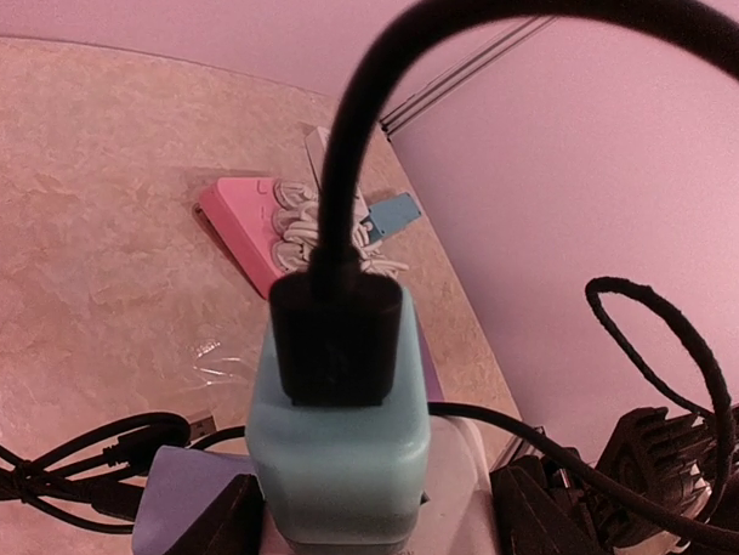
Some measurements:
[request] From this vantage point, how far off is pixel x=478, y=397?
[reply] Close to 67.7 cm.
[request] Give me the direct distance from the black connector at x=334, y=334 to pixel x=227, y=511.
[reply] About 5.0 cm apart.
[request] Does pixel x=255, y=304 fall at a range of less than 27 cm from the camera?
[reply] Nope
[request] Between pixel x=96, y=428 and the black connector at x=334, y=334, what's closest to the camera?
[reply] That's the black connector at x=334, y=334.
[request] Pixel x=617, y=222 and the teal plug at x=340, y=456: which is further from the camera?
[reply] Pixel x=617, y=222 is the farther one.
